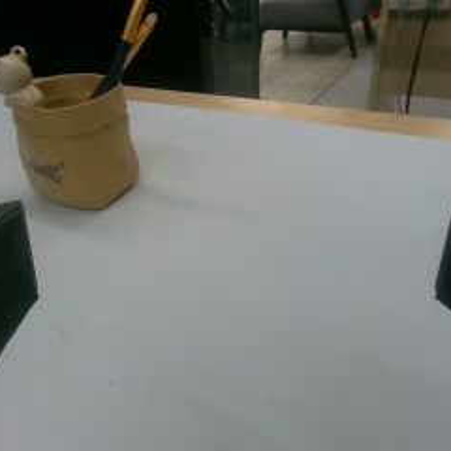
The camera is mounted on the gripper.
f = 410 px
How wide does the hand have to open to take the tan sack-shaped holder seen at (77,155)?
Close to 7.5 cm.

